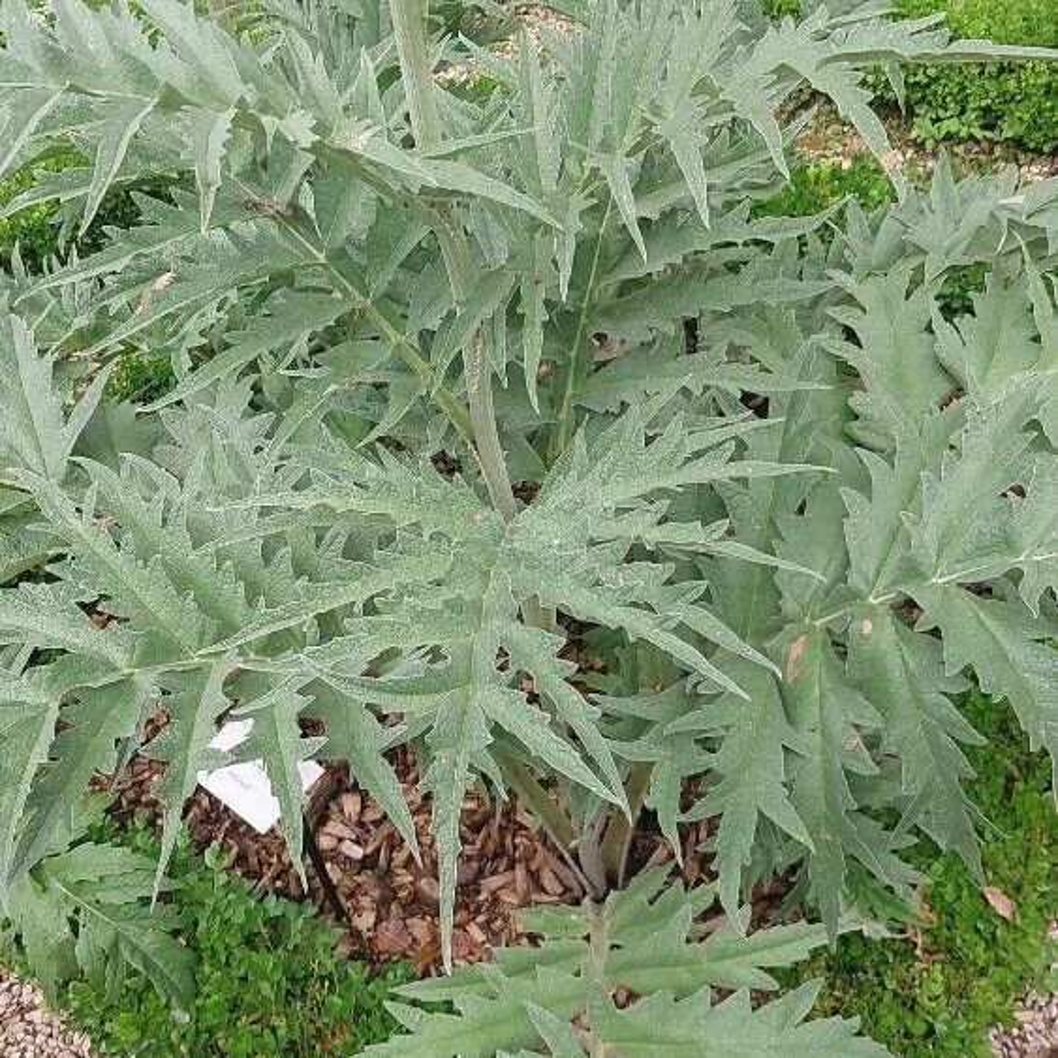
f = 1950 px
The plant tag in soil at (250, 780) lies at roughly 1.5 metres from the camera.
